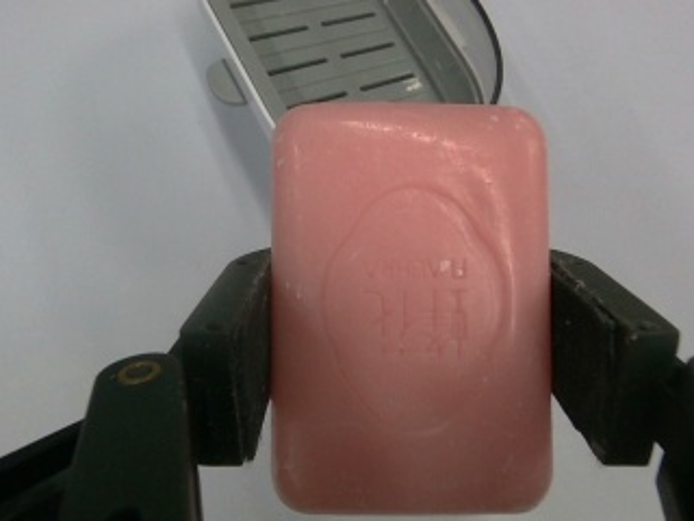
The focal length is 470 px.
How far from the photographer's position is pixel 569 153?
0.21 metres

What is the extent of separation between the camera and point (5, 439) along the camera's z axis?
182 mm

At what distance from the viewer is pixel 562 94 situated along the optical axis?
216 mm

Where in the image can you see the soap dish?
[343,51]

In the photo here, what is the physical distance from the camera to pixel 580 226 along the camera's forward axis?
0.20 m

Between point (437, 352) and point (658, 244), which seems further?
point (658, 244)

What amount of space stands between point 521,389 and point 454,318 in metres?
0.02

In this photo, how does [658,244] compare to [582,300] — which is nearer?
[582,300]

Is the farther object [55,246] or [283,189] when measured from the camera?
[55,246]

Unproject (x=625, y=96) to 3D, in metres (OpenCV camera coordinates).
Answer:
(0.132, -0.078, 0.216)

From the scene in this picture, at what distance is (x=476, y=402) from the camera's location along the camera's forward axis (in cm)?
7.4

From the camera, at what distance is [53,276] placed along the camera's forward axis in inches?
7.78

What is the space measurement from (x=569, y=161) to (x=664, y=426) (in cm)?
17.0

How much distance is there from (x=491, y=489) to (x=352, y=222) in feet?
0.16

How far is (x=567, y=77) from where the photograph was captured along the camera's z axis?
219 mm

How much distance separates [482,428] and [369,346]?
0.073ft

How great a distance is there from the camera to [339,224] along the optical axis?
7.4 centimetres

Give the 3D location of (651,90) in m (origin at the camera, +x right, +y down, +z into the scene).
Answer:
(0.145, -0.081, 0.217)
